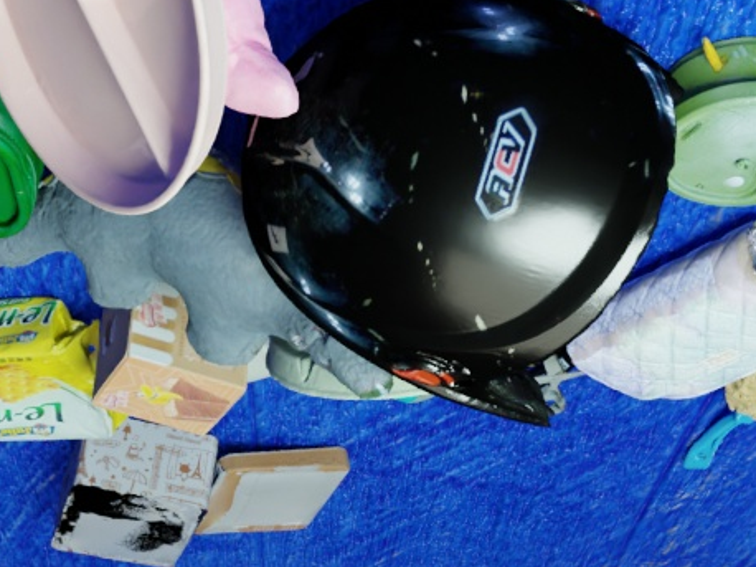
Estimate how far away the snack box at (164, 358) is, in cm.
114.3
